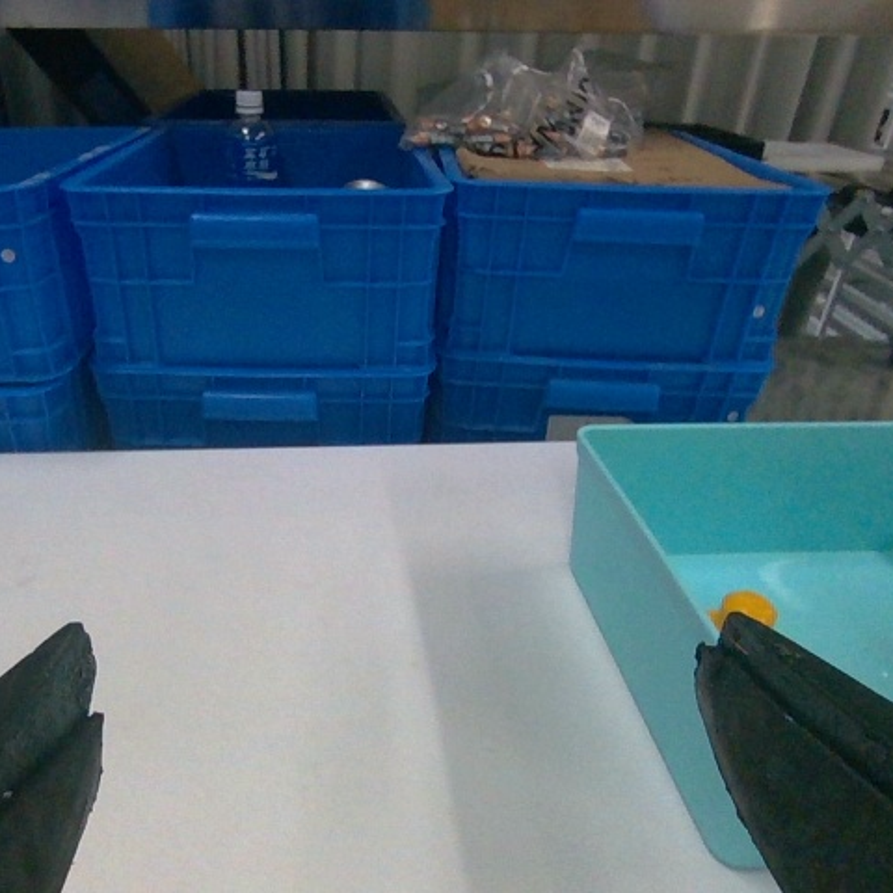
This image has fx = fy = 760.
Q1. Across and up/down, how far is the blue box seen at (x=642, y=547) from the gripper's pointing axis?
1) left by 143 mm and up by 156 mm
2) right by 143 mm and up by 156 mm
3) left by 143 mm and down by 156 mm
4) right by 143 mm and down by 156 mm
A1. 4) right by 143 mm and down by 156 mm

